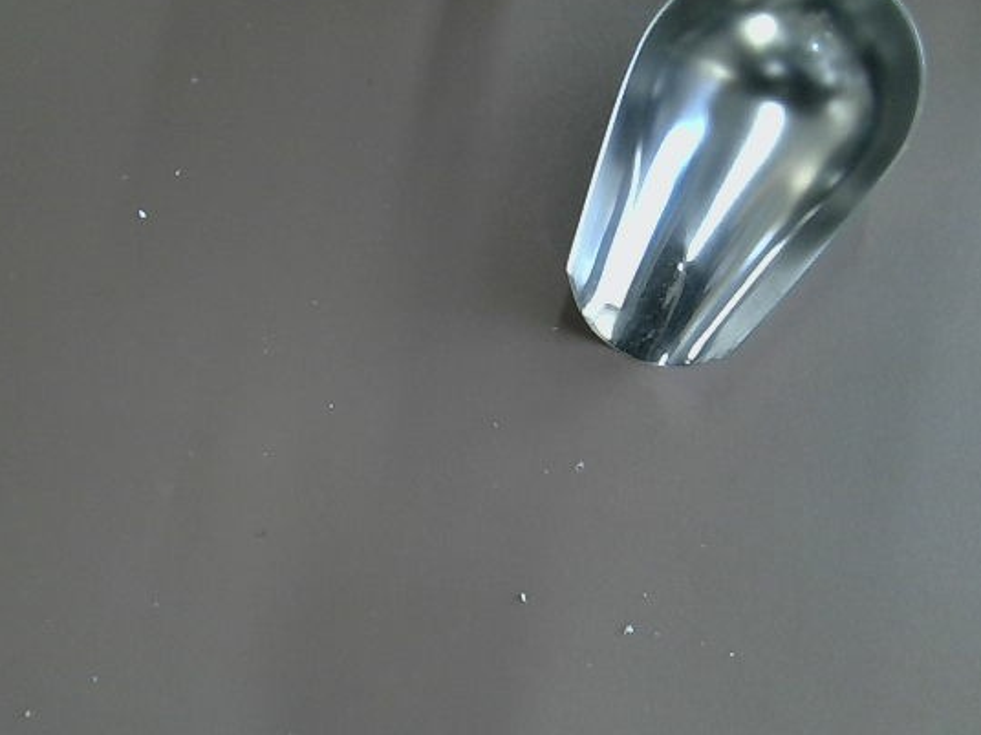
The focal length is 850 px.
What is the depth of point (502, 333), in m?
0.333
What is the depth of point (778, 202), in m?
0.305
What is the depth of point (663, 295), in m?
0.311
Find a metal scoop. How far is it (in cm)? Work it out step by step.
Position in the image: (765, 105)
Edge pixels: (629, 71), (833, 232)
Apparent span = √((833 - 629)² + (232 - 71)²) = 260 px
True span ≈ 9.2 cm
Distance = focal length · true span / apparent span = 850 · 9.2 / 260 = 30.1 cm
